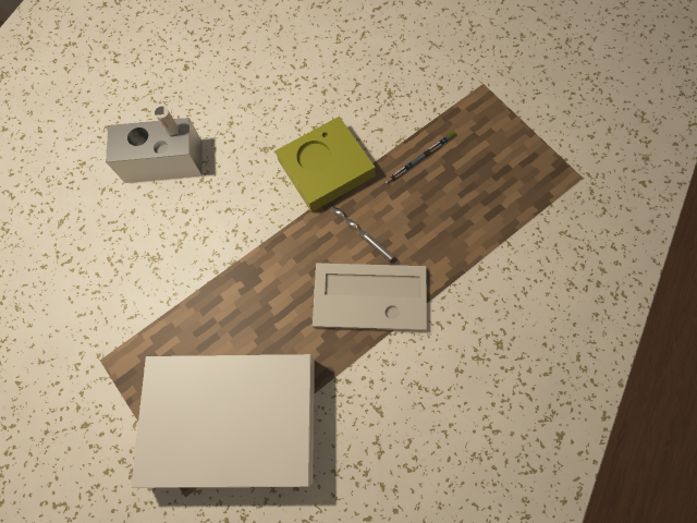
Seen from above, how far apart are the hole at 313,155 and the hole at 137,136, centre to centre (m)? 0.24
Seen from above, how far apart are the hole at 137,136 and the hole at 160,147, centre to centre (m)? 0.04
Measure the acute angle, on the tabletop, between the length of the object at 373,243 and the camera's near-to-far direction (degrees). 43
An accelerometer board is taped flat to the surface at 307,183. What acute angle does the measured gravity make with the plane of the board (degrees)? 90
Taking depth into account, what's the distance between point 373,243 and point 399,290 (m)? 0.07
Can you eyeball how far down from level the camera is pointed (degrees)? 71
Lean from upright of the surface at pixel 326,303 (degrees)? 90
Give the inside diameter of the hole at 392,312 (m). 0.02
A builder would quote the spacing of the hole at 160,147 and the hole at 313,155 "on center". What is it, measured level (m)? 0.20
